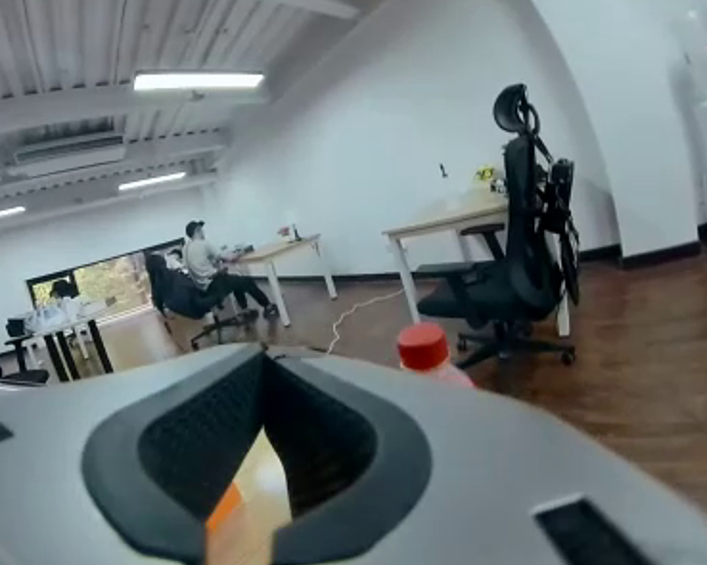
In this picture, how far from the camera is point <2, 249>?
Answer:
About 249.0 cm.
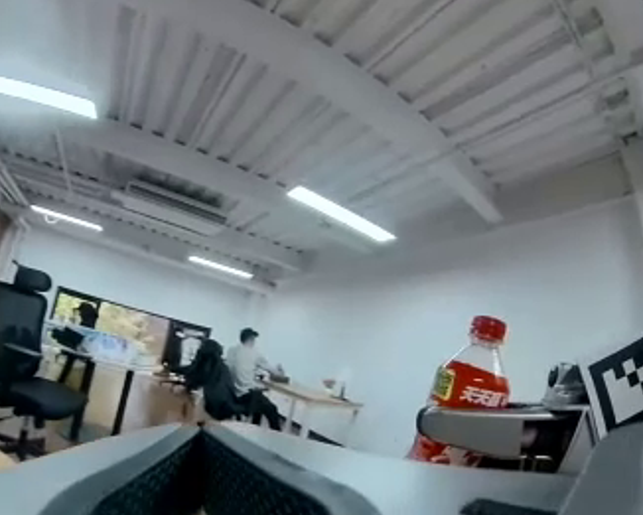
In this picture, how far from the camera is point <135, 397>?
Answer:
About 308.9 cm.
